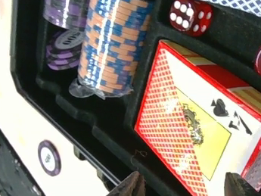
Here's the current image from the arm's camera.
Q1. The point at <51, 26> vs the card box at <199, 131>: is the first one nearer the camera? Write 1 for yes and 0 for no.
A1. 0

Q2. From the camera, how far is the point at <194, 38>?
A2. ~7.4 inches

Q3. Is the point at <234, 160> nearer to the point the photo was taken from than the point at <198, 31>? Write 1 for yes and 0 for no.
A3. 1

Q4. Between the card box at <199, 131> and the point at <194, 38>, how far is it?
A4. ~2.1 inches

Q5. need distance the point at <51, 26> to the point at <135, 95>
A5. ~3.5 inches

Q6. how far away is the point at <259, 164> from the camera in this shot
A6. ~5.8 inches

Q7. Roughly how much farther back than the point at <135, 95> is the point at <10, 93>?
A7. ~7.3 inches

